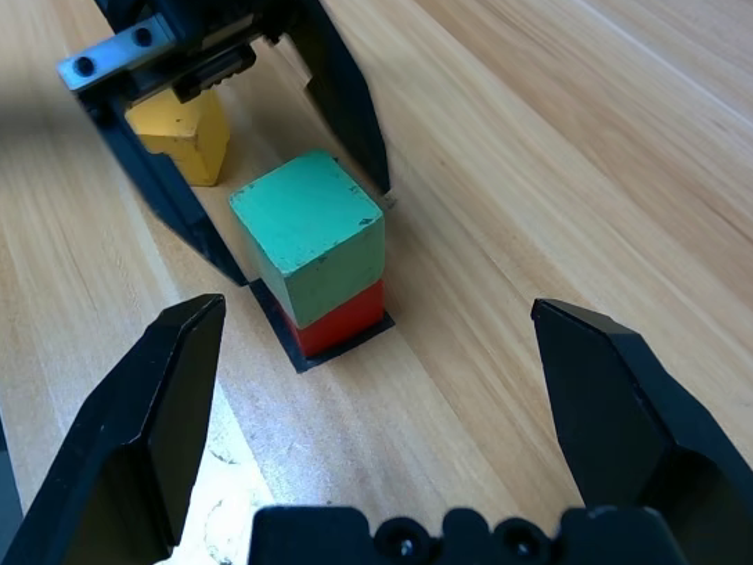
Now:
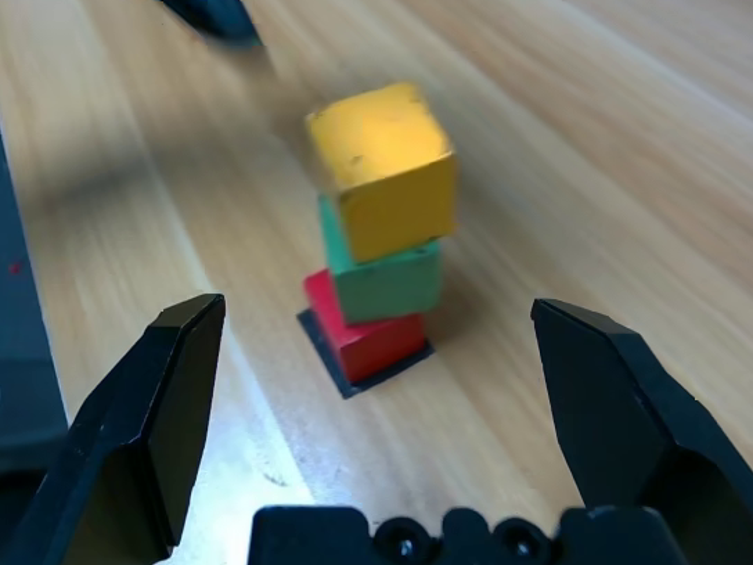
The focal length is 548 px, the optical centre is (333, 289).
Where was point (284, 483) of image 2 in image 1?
[233, 461]
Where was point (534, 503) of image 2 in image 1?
[491, 480]
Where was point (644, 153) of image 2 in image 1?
[610, 124]
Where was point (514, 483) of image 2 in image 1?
[472, 460]
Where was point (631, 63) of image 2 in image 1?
[601, 31]
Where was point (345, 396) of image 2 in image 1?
[299, 370]
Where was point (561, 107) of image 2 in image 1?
[529, 73]
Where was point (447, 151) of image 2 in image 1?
moved
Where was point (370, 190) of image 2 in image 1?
moved
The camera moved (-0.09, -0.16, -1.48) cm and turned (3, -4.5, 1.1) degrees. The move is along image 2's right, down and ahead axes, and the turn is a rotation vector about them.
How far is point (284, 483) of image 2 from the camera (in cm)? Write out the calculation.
Same point in image 1: (233, 461)
Lens distortion: small
With the camera's turn undone = (233, 461) rotated by (-3, 4.5, -1.1) degrees = (279, 492)
Parallax in y = 492 − 483 = 9 px, too small to triangulate
Estimated depth ≈ 23.5 cm
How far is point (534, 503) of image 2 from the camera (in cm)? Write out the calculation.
Same point in image 1: (491, 480)
Lens distortion: small
With the camera's turn undone = (491, 480) rotated by (-3, 4.5, -1.1) degrees = (547, 515)
Parallax in x = 547 − 534 = 13 px
Pixels from centre = 547 − 333 = 214 px
Depth = (focal length × move right − pixels from centre × move ahead) ÷ parallax = (548 × (-0.09) − 214 × (-1.48)) ÷ 13 = (-49.32 − (-316.72)) ÷ 13 = 267.4 ÷ 13 = 20.6 cm
